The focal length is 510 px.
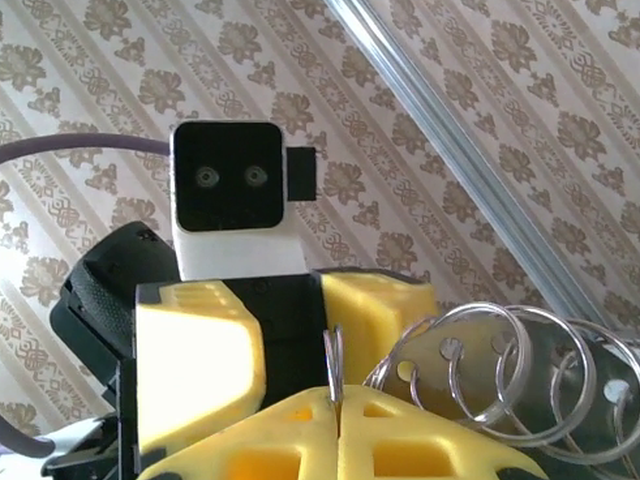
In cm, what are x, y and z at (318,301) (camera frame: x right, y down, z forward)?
(0.0, 2.2, 18.4)

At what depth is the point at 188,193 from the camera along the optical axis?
0.618 ft

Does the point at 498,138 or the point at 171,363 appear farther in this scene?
the point at 498,138

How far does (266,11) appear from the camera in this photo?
79.0cm

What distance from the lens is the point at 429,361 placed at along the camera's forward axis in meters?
0.121

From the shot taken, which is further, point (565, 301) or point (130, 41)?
point (565, 301)

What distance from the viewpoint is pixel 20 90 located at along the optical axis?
0.717 meters

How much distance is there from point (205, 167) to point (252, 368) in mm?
105

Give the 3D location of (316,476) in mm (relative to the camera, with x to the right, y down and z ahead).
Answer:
(0, 29, 64)

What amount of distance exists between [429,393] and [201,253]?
10.4cm

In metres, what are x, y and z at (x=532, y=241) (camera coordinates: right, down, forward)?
(0.340, 0.003, 0.807)

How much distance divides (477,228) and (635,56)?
0.385 meters

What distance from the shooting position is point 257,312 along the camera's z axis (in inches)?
7.27

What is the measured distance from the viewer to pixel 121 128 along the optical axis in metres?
0.740

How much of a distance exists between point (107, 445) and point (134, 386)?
141 millimetres

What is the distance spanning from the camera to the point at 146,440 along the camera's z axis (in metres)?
0.115

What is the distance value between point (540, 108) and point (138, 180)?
557 millimetres

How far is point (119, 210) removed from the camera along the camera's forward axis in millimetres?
732

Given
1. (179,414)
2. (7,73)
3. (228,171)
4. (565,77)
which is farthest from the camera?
(7,73)

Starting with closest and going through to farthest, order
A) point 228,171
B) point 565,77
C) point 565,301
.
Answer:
point 228,171 → point 565,77 → point 565,301

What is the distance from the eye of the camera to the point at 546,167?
687 millimetres

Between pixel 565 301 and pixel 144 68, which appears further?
pixel 565 301

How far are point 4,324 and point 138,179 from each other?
0.263 meters
